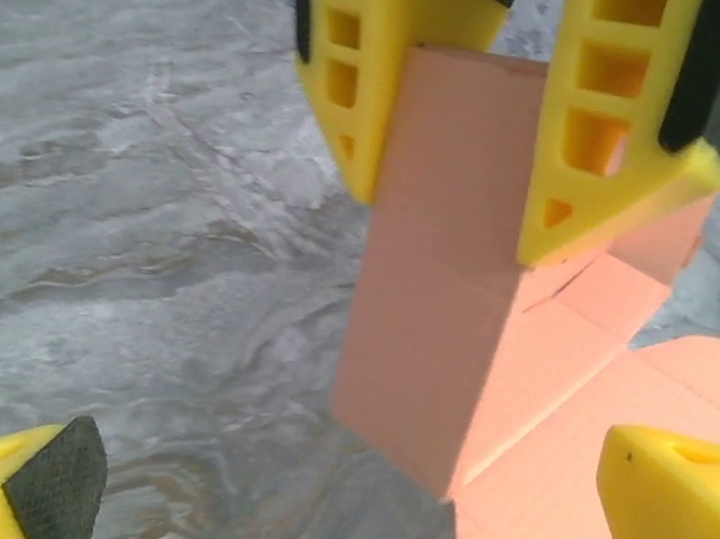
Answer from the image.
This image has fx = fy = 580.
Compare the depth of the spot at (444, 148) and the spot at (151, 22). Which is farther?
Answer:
the spot at (151, 22)
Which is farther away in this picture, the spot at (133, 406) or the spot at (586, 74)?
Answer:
the spot at (133, 406)
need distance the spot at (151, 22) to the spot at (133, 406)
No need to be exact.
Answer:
42 cm
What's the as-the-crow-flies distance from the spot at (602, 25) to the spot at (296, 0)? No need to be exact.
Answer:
7 cm
